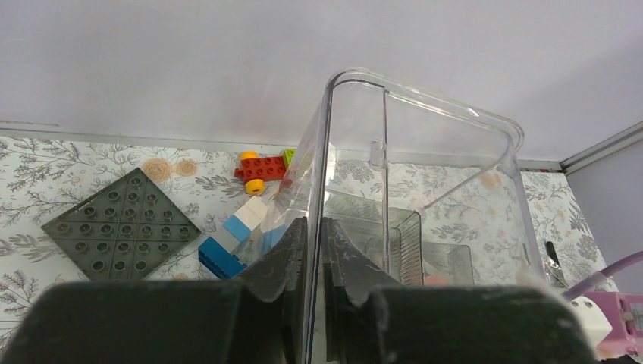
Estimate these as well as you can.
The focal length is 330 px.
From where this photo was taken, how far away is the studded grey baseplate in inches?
Approx. 16.2 inches.

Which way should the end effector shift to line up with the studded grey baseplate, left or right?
Left.

